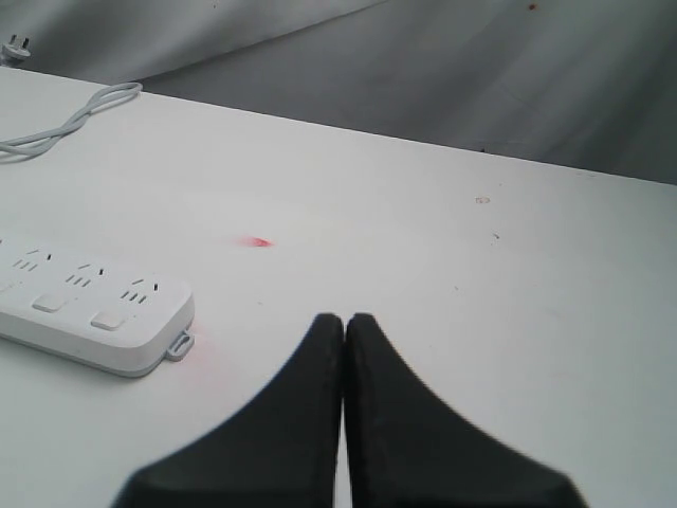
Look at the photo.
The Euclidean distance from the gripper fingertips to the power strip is 24 centimeters.
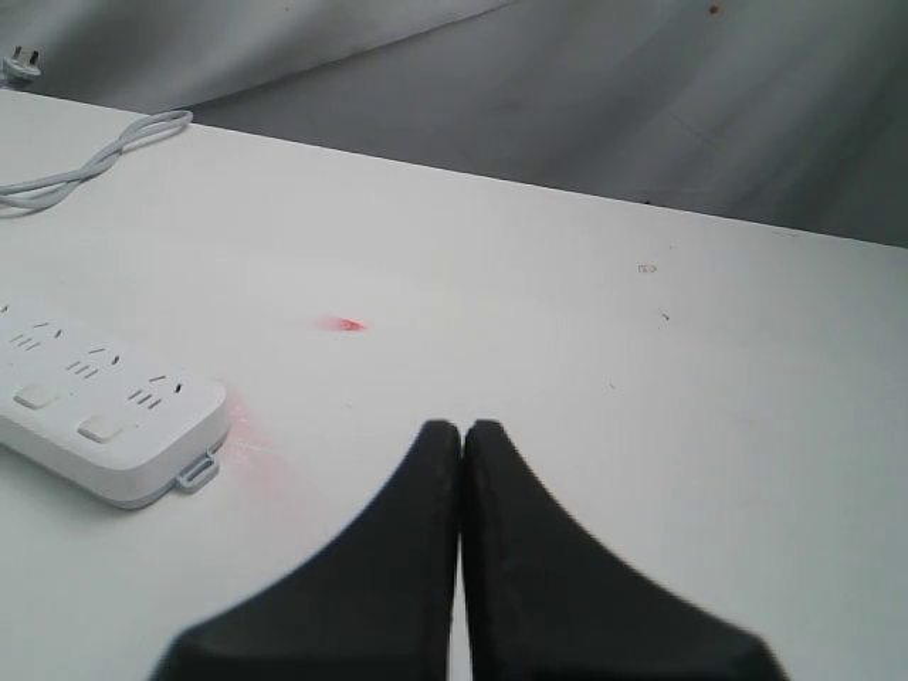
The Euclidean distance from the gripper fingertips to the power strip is 25 centimeters.
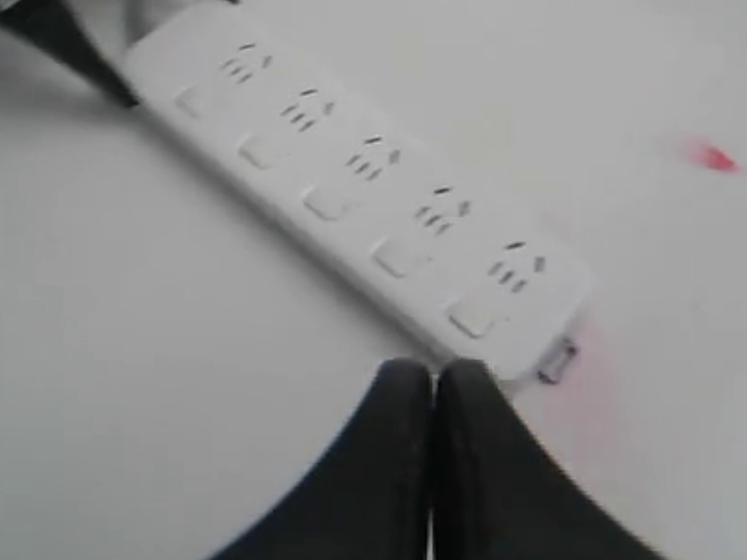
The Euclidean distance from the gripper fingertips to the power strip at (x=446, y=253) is 28 centimeters.
